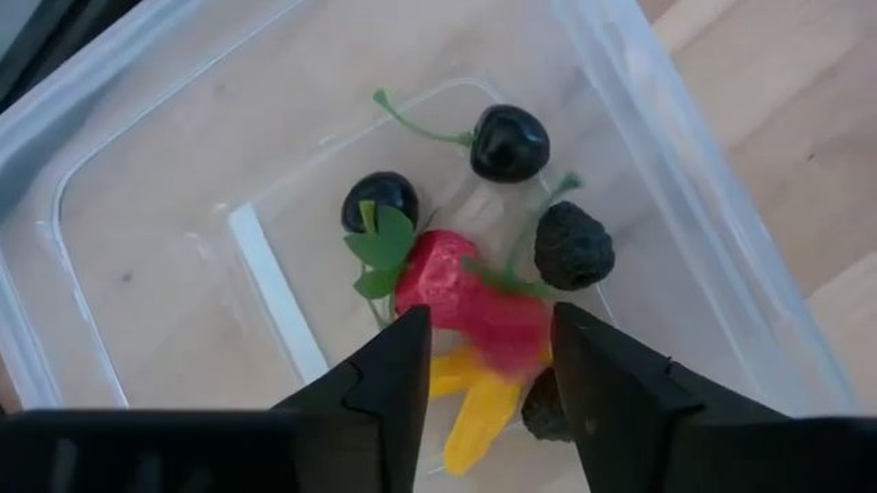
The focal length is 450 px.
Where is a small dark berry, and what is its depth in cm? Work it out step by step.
Location: (573, 254)
Opposite edges: (551, 207), (590, 285)
Size in pixels = √((590 - 551)² + (285 - 207)²) = 87 px
Actual size ≈ 2.7 cm
Distance from the camera = focal length · actual size / size in pixels = 450 · 2.7 / 87 = 14.0 cm
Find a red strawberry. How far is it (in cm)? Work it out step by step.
Location: (436, 285)
Opposite edges: (407, 265), (476, 293)
Size in pixels = √((476 - 407)² + (293 - 265)²) = 74 px
Actual size ≈ 2.3 cm
Distance from the camera = focal length · actual size / size in pixels = 450 · 2.3 / 74 = 14.0 cm
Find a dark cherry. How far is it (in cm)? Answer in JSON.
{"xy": [385, 186], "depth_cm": 14.4}
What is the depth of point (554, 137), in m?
0.152
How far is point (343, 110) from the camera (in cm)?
16.9
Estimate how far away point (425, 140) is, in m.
0.162
